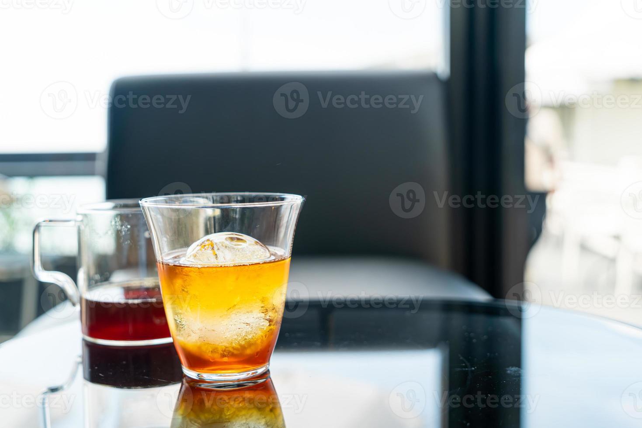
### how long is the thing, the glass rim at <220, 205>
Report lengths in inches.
around 3.4 inches

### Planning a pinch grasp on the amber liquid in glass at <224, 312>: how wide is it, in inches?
roughly 2.3 inches

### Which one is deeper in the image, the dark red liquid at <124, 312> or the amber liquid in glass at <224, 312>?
The dark red liquid lies farther out.

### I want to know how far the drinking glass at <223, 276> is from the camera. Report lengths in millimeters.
It's 445 millimeters away.

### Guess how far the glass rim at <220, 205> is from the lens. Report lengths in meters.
It's roughly 0.444 meters from the lens.

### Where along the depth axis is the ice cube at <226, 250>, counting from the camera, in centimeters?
Maybe 45.1 centimeters.

